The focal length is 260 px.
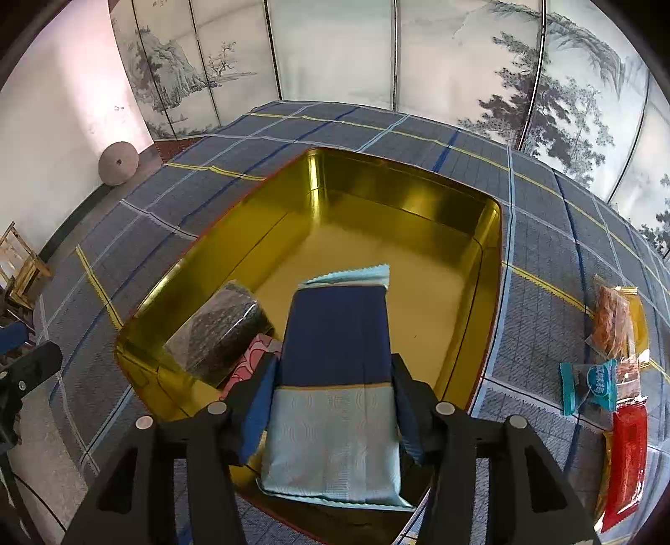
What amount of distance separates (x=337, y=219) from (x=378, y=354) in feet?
0.491

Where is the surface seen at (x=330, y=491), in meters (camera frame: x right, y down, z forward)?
(0.000, 0.070, 0.070)

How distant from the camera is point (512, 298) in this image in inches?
6.56

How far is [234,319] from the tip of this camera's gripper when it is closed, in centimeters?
5.6

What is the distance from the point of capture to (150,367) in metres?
0.140

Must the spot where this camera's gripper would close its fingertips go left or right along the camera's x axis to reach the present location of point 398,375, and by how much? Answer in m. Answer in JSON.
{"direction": "right", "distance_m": 0.026}

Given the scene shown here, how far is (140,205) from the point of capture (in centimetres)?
28.2

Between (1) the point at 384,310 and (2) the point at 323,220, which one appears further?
(2) the point at 323,220

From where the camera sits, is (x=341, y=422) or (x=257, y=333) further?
(x=257, y=333)

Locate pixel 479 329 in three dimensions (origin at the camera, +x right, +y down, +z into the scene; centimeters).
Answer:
(8.1, 2.2, 12.2)

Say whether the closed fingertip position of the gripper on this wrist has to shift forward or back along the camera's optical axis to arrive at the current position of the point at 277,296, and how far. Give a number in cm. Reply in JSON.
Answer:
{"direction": "forward", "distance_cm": 5.2}

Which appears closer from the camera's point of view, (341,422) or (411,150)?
(341,422)

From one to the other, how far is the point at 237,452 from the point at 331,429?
0.038 metres

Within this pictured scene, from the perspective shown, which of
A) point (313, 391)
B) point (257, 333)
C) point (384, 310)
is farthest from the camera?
point (257, 333)

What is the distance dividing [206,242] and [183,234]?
103 millimetres

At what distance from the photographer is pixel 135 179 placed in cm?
177.3

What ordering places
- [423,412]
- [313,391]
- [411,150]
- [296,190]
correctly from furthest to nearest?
[411,150], [296,190], [313,391], [423,412]

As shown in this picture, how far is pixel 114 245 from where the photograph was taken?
237 mm

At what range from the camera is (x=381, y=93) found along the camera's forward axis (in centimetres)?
74.4

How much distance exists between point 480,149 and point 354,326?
0.395 metres

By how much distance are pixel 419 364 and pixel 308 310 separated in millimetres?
78

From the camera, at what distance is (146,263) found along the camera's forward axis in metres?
0.211

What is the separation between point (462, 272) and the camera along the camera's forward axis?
0.604 ft

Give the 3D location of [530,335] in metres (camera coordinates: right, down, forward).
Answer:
(0.149, 0.034, 0.147)

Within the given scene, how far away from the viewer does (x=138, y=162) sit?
75.12 inches

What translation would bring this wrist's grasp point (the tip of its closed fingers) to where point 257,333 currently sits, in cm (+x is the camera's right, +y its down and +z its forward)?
(-4.4, -1.1, 1.7)

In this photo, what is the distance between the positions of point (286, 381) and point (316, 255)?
0.120 meters
